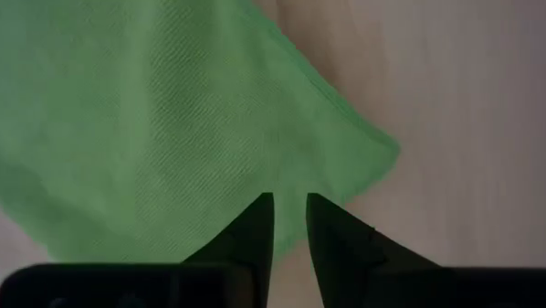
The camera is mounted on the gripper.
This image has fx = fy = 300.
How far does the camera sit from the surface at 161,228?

0.172 m

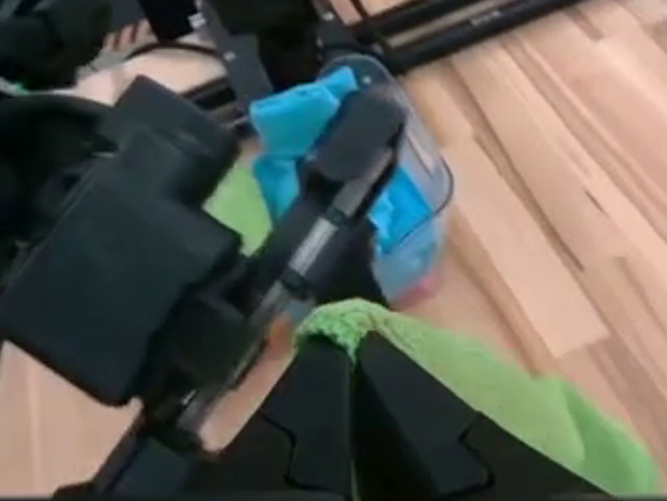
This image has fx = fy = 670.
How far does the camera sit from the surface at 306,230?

0.207 m

